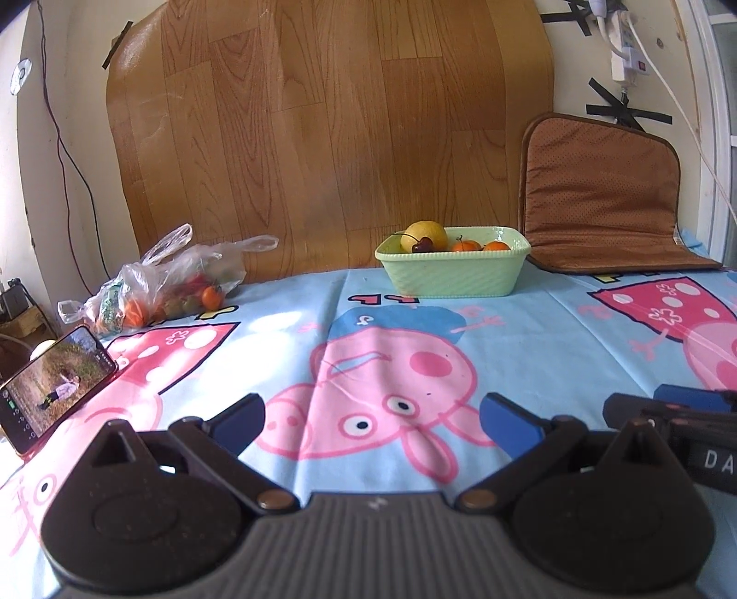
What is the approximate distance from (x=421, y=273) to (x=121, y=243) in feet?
1.943

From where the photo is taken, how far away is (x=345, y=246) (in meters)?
0.546

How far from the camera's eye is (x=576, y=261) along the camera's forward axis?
41.5cm

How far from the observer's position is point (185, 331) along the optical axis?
1.203 feet

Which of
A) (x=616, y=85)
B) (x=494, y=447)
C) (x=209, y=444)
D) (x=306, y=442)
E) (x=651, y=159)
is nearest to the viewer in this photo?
(x=209, y=444)

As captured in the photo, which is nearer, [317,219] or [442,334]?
[442,334]

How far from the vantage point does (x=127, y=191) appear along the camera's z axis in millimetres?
489

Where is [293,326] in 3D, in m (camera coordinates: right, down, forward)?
(-0.086, 0.010, 0.343)

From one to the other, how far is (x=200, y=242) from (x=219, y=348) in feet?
1.049

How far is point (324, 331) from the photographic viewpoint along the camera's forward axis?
0.327 meters

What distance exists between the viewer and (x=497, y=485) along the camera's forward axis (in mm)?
61

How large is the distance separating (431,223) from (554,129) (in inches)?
10.60

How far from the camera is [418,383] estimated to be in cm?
24.0

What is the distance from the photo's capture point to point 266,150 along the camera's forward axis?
0.472 m

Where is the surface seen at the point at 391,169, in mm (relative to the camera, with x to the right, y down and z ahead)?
(21, -221, 486)

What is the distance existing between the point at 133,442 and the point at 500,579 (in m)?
0.086

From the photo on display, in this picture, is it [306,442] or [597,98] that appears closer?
[306,442]

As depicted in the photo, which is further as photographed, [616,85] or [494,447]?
[616,85]

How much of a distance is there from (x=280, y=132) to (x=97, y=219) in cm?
43.4

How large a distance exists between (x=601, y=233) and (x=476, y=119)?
0.291m

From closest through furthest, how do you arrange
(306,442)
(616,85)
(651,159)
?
(306,442)
(616,85)
(651,159)

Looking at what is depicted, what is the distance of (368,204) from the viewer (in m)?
0.517

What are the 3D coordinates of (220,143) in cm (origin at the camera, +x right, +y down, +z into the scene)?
(-25.4, -28.0, 46.3)
